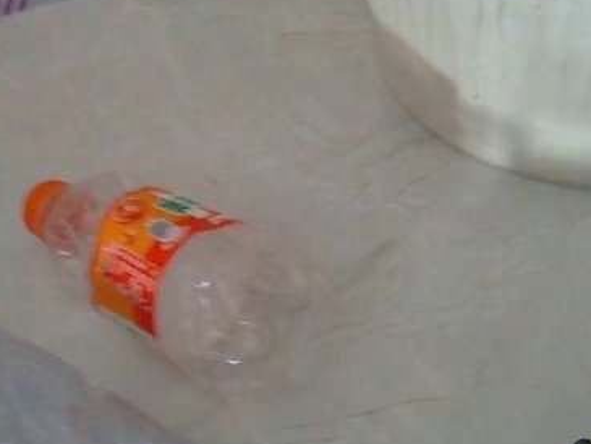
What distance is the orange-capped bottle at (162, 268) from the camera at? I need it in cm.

21.8 cm.

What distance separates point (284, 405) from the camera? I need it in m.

0.241 m.

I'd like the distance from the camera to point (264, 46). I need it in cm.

36.5 cm.

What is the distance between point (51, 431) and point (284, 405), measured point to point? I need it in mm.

86 mm.

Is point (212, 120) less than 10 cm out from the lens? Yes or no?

No.

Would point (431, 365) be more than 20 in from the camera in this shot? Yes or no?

No.

